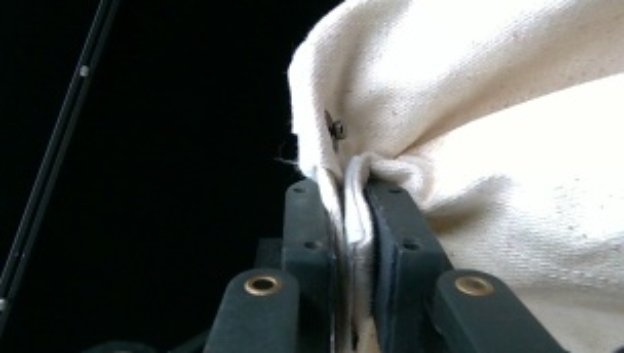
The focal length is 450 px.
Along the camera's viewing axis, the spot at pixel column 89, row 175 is 1038 mm out.
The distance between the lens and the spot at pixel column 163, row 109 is 1136 mm.
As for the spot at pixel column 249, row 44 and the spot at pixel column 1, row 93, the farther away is the spot at pixel column 249, row 44.
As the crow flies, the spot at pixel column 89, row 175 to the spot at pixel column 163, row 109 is 242 mm.
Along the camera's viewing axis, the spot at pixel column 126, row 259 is 1087 mm out.
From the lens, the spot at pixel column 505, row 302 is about 67 mm away.
